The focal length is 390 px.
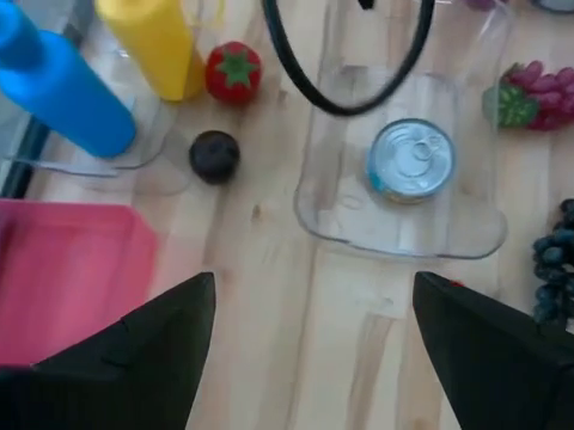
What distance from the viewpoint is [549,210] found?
1.341 feet

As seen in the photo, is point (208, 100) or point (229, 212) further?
point (208, 100)

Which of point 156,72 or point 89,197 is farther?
point 89,197

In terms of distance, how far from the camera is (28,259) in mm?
430

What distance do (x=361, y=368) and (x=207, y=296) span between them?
32.8cm

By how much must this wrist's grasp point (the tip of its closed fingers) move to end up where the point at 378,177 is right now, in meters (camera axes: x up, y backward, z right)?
(0.059, -0.293, 0.086)

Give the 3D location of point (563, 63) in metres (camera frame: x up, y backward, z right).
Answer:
(0.177, -0.454, 0.324)

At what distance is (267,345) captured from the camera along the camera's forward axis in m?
0.393

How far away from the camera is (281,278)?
16.12 inches

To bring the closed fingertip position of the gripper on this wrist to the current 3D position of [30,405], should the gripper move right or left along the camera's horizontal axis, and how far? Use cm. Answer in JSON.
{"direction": "left", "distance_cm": 3.4}

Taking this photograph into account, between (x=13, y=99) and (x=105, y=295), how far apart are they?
21.0cm

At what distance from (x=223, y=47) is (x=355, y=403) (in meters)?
0.391

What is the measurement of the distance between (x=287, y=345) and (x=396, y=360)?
108 millimetres

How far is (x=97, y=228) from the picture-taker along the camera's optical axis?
0.435m

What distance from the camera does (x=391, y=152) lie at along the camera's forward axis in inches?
15.88

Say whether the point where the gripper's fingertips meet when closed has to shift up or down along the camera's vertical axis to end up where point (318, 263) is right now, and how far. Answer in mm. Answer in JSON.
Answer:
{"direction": "down", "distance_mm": 31}

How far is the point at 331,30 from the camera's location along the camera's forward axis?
19.21 inches

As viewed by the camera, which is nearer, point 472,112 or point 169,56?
point 169,56

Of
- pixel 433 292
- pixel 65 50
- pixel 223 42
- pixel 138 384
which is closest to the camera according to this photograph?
pixel 138 384

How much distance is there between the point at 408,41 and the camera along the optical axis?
1.563 feet

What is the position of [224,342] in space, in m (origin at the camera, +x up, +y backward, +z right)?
(-0.131, -0.396, -0.064)

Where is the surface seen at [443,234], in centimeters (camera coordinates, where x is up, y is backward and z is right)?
(-2.1, -41.0, 16.5)

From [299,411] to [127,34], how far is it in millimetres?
395

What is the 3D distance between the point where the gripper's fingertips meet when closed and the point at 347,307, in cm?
30.2

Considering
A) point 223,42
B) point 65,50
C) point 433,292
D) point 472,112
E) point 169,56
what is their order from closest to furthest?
1. point 433,292
2. point 65,50
3. point 169,56
4. point 472,112
5. point 223,42

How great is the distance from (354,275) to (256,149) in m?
0.180

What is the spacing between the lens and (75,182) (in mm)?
454
